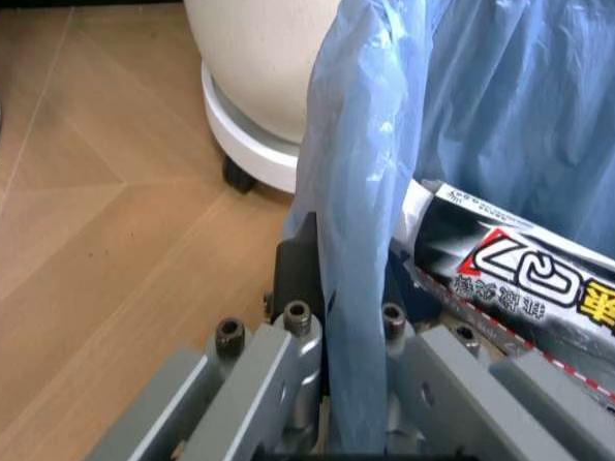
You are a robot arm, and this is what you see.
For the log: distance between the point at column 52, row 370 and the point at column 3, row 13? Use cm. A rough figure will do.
74 centimetres
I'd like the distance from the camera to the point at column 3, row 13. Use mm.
785 millimetres
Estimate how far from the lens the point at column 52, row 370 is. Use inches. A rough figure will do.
18 inches
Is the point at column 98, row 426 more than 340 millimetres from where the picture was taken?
yes
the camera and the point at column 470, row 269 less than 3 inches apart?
no
